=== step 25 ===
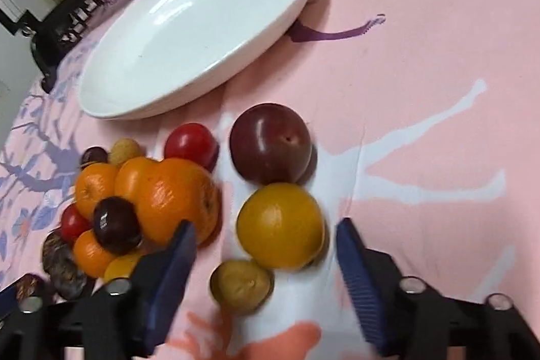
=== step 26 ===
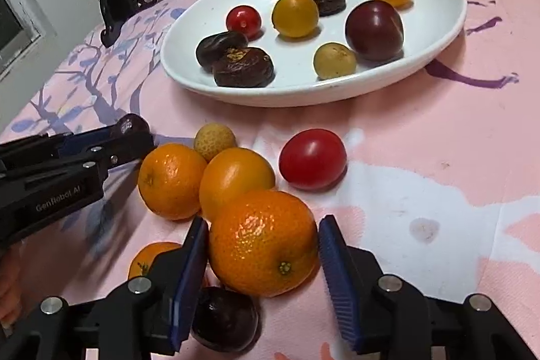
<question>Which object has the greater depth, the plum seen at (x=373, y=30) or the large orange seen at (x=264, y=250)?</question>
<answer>The plum.</answer>
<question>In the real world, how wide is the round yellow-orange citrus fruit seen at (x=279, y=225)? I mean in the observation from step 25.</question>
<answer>3.7 cm.</answer>
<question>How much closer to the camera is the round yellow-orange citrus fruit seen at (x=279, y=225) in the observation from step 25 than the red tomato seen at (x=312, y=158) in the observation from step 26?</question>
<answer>2.9 cm.</answer>
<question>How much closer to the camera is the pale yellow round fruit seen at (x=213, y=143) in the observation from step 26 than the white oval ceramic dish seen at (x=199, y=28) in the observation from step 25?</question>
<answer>10.1 cm.</answer>
